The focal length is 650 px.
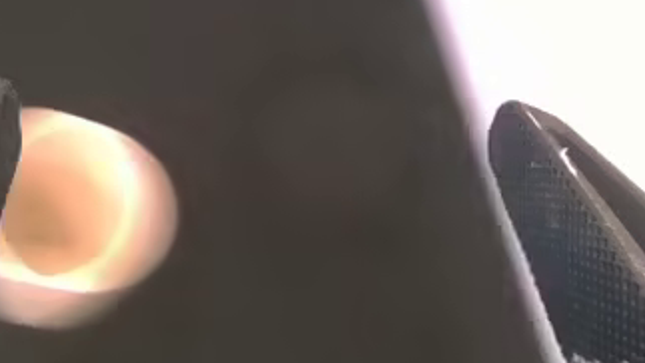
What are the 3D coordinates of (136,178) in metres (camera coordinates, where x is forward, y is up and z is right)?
(0.279, 0.001, -0.082)

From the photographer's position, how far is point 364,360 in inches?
16.33

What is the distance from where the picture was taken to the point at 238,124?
448mm

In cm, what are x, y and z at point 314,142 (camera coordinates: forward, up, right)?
(47.6, 2.8, -0.7)

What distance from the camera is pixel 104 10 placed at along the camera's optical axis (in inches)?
17.10

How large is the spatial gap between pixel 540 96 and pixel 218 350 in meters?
0.398

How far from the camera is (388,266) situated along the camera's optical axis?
0.457 metres

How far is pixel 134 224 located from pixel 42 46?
192mm

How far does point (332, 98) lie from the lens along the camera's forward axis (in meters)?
0.504

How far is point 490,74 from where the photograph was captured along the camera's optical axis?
2.006ft

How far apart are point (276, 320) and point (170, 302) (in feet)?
0.219

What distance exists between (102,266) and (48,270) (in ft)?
0.071

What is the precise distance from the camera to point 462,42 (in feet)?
2.020

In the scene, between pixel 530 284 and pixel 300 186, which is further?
pixel 530 284

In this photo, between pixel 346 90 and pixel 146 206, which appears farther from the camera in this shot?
pixel 346 90

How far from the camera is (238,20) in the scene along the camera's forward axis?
493 millimetres

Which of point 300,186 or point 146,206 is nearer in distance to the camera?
point 146,206
